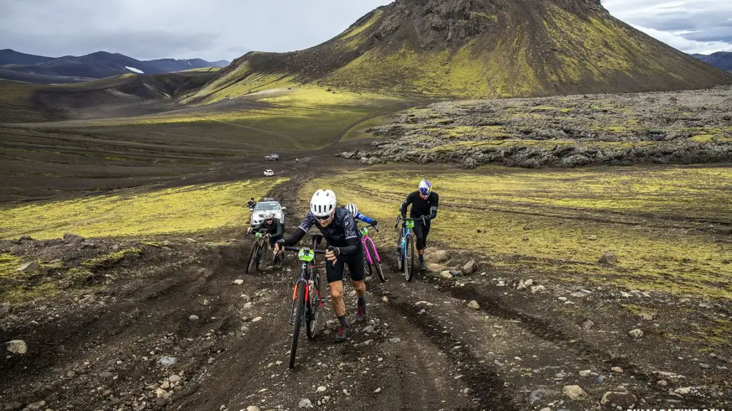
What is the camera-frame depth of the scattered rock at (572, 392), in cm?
634.4
